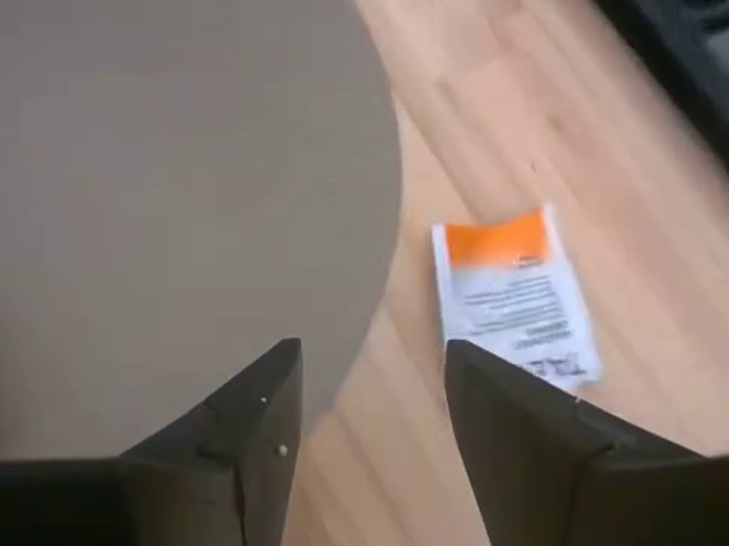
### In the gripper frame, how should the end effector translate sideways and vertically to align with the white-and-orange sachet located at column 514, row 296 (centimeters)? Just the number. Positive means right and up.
[6.6, -2.6]

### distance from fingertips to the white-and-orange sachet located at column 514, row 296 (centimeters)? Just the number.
12.1

